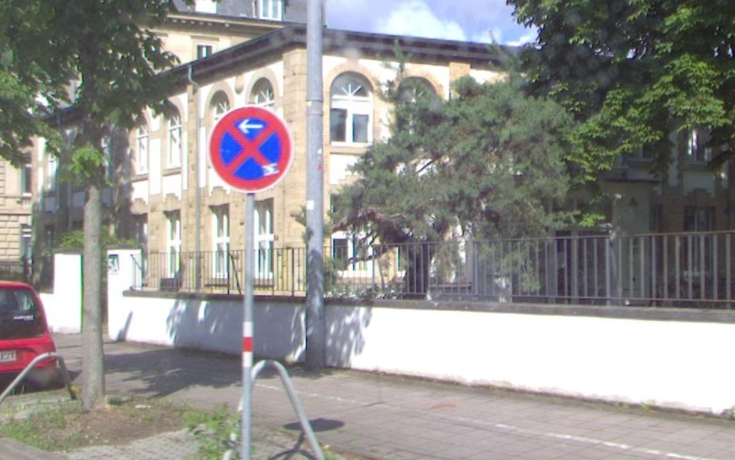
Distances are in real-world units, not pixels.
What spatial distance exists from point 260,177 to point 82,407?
3.83 m

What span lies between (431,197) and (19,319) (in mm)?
7797

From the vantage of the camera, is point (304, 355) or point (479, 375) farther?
point (304, 355)

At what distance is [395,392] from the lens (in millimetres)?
9398

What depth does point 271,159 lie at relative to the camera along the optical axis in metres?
5.69

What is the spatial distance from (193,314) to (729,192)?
1921 cm

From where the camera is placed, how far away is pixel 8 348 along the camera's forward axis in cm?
1074

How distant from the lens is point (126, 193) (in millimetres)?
31170

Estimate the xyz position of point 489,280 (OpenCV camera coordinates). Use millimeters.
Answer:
(3387, 1343, 21908)

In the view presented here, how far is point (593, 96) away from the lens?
20.0 meters

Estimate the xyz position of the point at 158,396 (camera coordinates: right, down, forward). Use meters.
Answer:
(-2.37, 1.84, 9.33)

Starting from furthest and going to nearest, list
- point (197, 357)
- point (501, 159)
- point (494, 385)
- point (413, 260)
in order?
point (413, 260) → point (501, 159) → point (197, 357) → point (494, 385)

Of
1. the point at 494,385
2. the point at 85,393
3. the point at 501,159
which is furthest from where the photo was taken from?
the point at 501,159

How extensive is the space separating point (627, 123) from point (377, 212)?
590cm

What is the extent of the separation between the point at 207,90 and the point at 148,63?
1915 centimetres

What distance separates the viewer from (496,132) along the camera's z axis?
16772 millimetres

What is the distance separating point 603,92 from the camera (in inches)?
776

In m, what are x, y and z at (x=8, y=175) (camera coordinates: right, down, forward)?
(-19.80, -2.87, 46.62)

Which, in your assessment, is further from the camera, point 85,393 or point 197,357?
point 197,357

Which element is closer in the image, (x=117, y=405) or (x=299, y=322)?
(x=117, y=405)

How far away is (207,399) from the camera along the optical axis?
9.23 meters

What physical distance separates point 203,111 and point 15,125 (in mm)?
8527

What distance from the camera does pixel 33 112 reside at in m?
20.1
